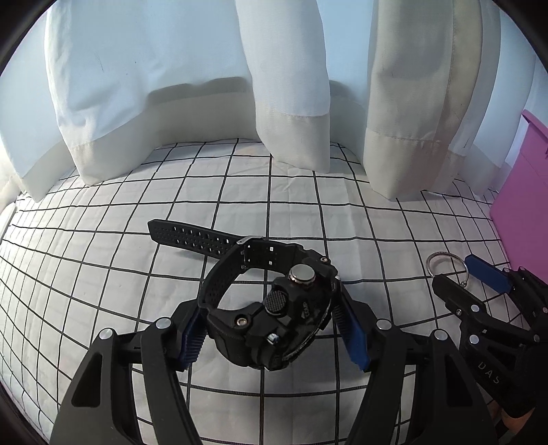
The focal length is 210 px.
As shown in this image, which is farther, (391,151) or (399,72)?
(391,151)

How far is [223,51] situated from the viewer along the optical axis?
0.191m

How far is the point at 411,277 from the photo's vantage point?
141 mm

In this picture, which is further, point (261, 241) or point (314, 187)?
point (314, 187)

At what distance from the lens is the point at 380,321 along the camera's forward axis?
0.244ft

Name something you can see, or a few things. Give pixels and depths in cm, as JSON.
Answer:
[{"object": "watch strap", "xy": [199, 238], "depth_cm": 14.1}, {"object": "checked sheet", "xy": [103, 274], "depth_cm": 13.3}, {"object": "black watch", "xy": [274, 315], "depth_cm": 7.7}]

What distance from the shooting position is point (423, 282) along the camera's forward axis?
13.7 cm

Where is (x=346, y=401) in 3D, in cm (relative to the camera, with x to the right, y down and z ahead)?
(4.1, 9.9, 8.5)

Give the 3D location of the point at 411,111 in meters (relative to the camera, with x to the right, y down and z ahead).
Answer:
(0.133, -0.113, 0.148)

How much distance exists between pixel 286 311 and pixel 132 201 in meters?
0.208

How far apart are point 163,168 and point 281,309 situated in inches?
9.46

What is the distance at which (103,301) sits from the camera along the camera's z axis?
117mm

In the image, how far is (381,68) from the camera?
0.423ft

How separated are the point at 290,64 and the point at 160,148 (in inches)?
9.23

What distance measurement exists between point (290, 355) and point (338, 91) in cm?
28.4

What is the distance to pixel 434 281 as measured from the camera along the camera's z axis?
5.22 inches

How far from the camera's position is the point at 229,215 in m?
0.181

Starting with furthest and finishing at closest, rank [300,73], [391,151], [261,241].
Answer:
[391,151]
[300,73]
[261,241]
